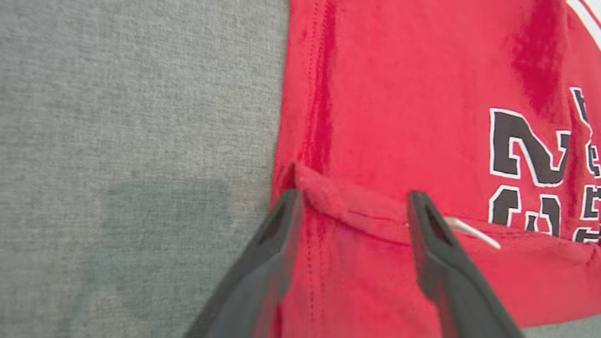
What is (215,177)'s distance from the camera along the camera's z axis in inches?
5.29

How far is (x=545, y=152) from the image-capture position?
210mm

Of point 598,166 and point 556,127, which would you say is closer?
point 556,127

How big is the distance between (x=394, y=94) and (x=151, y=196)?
0.397ft

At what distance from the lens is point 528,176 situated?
0.668 feet

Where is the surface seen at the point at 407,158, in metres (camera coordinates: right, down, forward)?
(0.056, -0.006, 0.169)

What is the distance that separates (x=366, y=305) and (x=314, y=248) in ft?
0.132

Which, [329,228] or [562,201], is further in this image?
[562,201]

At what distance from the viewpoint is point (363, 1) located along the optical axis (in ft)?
0.540

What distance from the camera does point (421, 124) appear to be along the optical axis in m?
0.174

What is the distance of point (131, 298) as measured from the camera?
0.396 feet

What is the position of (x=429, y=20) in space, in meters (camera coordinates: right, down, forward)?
(0.074, -0.086, 0.184)

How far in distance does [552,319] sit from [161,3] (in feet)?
0.943

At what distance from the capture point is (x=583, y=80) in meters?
0.238

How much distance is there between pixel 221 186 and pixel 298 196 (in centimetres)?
4.3

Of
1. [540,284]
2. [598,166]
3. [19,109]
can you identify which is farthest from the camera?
[598,166]

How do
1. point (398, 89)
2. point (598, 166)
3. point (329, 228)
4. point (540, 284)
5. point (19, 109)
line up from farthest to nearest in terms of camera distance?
1. point (598, 166)
2. point (540, 284)
3. point (398, 89)
4. point (329, 228)
5. point (19, 109)

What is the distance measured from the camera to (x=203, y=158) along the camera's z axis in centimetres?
13.4

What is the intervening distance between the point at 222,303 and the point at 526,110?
0.229 m

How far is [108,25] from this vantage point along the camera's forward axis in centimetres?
12.7

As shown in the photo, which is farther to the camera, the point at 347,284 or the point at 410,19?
the point at 410,19

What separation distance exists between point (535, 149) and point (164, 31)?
8.96 inches

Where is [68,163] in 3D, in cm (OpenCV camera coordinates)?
(-7.6, -0.2, 11.8)
